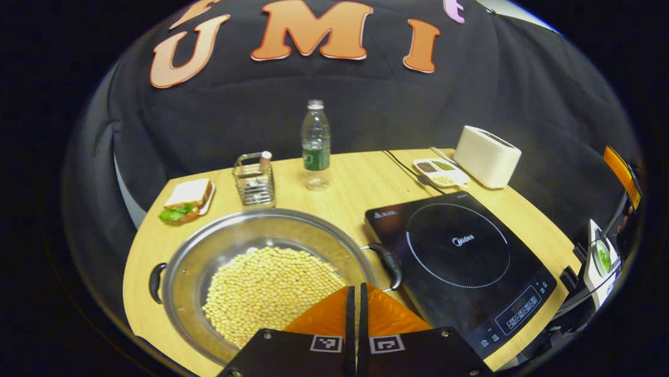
Question: Is pixel <297, 279> more than 50 cm from where the picture was taken?
Answer: Nope.

Question: Tell me: pixel <427, 226> or the bean-filled round steel pot seen at <266, 277>, which is nearer the camera?
Answer: bean-filled round steel pot seen at <266, 277>

Question: What's the spatial distance between the black induction cooktop seen at <467, 266> and the bean-filled round steel pot seen at <266, 277> (cm)?
Answer: 26.7

Question: Please give distance of pixel <238, 105> from pixel <490, 213>. Give it in cm.
Answer: 74.0

Question: Compute the depth of pixel <218, 191> in camera coordinates. Give it in cm.
Answer: 43.8

Question: Taking 40 cm as the threshold, is the black induction cooktop seen at <467, 266> beyond it from the camera?
Answer: Nope.

Question: Compute the depth of pixel <444, 308> in camera coordinates. Give it in cm.
Answer: 14.8

Question: Please report the distance between the lens and pixel <301, 322>. Give it in cm.
Answer: 8.0

